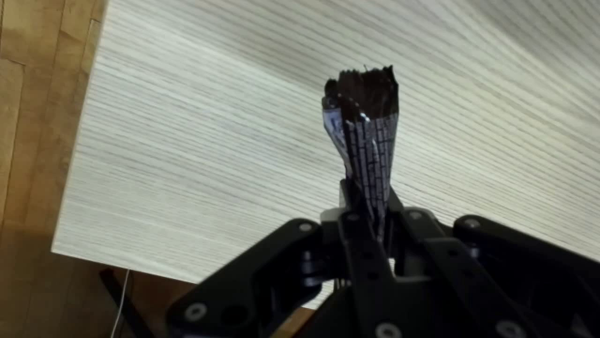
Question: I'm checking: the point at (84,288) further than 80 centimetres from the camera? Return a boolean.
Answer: true

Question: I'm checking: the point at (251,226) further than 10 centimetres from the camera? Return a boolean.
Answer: true

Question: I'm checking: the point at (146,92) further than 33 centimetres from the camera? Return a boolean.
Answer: false

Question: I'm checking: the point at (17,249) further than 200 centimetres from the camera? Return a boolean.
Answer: false

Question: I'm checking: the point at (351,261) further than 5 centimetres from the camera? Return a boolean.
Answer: true

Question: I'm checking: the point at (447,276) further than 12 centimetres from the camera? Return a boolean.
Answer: false

